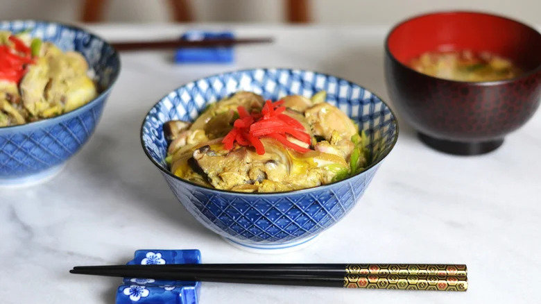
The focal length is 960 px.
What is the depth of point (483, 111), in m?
0.65
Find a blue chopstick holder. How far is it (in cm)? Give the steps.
Position in the image: (205, 51)
Endpoints: (175, 51), (232, 47)
Span in pixels = √((232 − 175)² + (51 − 47)²) = 57 px
Actual span ≈ 5.0 cm
Depth = focal length × actual span ÷ span in pixels = 960 × 5.0 ÷ 57 = 84.2 cm
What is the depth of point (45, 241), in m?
0.62
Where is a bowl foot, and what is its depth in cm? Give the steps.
Position in the image: (271, 246)
Endpoints: (227, 243), (313, 241)
Span in pixels = √((313 − 227)² + (243 − 241)²) = 86 px
Actual span ≈ 5.4 cm
Depth = focal length × actual span ÷ span in pixels = 960 × 5.4 ÷ 86 = 60.3 cm
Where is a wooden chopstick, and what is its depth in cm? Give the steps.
Position in the image: (300, 275)
Endpoints: (70, 272), (467, 277)
Span in pixels = √((467 − 70)² + (277 − 272)²) = 397 px
Actual span ≈ 23.1 cm
Depth = focal length × actual span ÷ span in pixels = 960 × 23.1 ÷ 397 = 55.9 cm
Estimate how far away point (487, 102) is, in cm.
64.8
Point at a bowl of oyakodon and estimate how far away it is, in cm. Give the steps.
Position in the image: (270, 152)
Endpoints: (147, 154), (392, 146)
Span in pixels = √((392 − 147)² + (154 − 146)²) = 245 px
Actual span ≈ 15.1 cm
Depth = focal length × actual span ÷ span in pixels = 960 × 15.1 ÷ 245 = 59.2 cm
